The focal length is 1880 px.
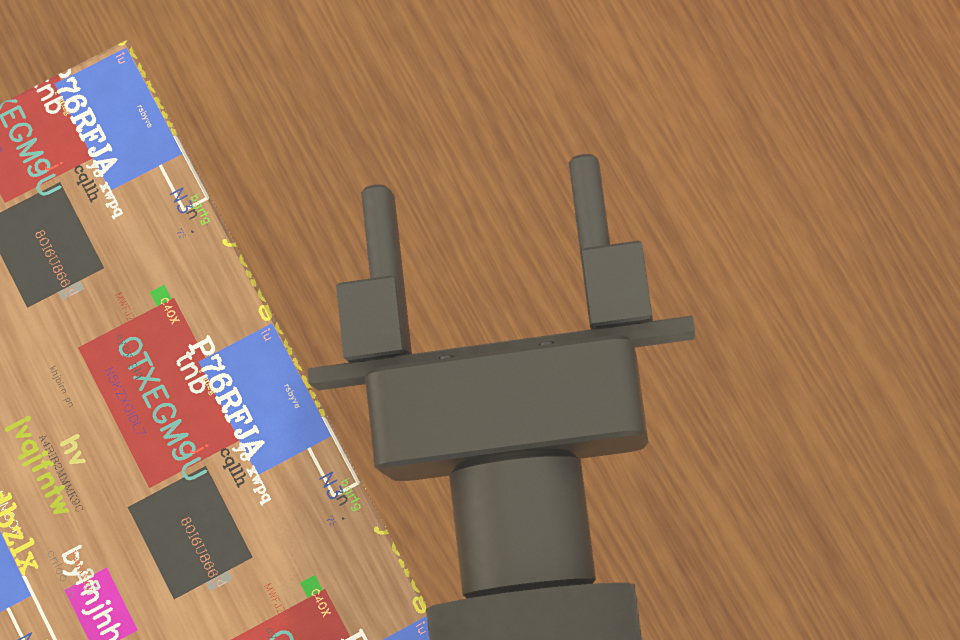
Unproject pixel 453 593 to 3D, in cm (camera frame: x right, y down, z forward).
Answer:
(-2.5, 25.9, 177.5)

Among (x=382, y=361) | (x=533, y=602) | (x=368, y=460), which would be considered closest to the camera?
(x=533, y=602)

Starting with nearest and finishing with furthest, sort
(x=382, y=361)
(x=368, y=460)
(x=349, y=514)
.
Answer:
(x=382, y=361) → (x=349, y=514) → (x=368, y=460)

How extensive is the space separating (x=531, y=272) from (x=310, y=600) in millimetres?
972

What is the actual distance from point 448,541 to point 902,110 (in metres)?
0.62

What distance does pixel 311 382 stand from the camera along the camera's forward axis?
644mm

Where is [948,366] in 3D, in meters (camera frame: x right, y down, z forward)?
(0.453, 0.045, 1.817)

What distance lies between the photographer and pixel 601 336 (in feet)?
2.08

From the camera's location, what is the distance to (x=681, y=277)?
183.4cm

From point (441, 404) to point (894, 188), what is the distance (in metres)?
1.31

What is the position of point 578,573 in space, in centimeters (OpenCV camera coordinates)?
(3.2, 8.3, 61.3)

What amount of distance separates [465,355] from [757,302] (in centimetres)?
122.3

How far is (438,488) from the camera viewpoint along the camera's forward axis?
1.79 metres

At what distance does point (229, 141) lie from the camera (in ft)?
6.11

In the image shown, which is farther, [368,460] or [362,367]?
[368,460]

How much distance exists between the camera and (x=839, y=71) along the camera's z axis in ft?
6.15

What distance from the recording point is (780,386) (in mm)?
1813

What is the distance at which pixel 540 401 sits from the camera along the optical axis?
0.62 meters

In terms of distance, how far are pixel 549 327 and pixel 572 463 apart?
3.945ft

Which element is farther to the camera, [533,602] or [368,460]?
[368,460]

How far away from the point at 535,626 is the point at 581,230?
13.7 cm

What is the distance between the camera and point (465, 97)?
1870 mm
